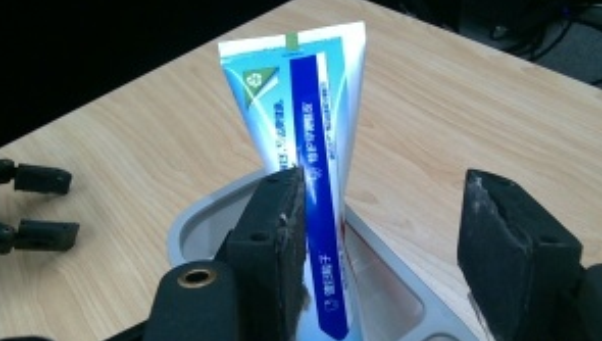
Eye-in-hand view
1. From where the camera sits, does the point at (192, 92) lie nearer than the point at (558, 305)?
nope
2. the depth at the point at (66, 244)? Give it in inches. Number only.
14.1
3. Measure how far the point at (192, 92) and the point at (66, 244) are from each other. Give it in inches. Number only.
8.1
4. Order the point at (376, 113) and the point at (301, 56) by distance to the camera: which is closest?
point at (301, 56)
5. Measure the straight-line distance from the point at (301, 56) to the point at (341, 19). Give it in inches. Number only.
16.1
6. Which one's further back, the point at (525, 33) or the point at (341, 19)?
point at (525, 33)
